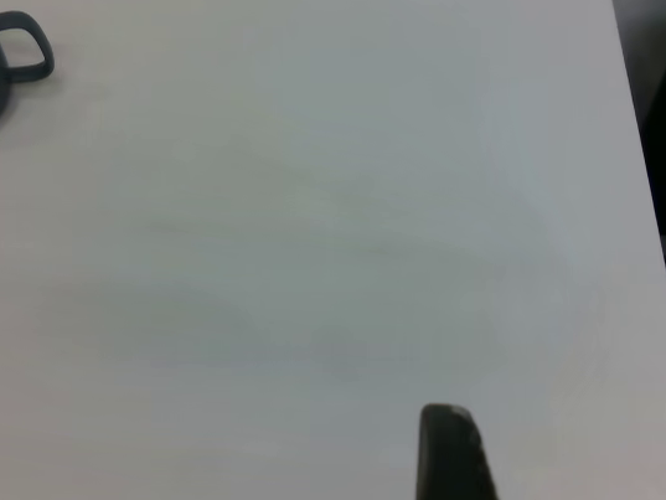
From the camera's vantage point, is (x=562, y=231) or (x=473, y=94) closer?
(x=562, y=231)

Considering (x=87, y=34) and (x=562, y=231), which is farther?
(x=87, y=34)

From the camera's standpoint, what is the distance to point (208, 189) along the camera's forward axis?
0.554m

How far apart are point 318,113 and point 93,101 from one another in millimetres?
176

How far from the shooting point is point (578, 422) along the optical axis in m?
0.492

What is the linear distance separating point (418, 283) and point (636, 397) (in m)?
0.158

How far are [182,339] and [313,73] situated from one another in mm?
256

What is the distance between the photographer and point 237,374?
48.4cm

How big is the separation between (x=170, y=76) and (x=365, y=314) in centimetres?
25.6

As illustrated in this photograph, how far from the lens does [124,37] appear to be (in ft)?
2.036

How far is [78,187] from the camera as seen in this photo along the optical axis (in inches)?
21.34

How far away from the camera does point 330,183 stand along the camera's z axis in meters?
0.568

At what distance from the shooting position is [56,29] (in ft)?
2.026

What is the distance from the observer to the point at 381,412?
0.481 metres

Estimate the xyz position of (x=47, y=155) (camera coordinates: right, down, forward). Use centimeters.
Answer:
(-21.1, -7.0, 55.4)

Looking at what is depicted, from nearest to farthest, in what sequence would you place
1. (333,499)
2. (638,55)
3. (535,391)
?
(333,499) → (535,391) → (638,55)

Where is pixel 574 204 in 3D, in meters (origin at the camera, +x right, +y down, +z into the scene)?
(0.182, -0.035, 0.581)

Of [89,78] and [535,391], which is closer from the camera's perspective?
[535,391]

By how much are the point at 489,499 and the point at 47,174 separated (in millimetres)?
512

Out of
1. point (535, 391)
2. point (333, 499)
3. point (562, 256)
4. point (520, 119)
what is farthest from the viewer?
point (520, 119)

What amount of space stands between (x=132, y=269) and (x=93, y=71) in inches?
7.33

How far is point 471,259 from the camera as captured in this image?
546 millimetres

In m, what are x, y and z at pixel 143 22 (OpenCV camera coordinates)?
(-0.159, -0.191, 0.632)
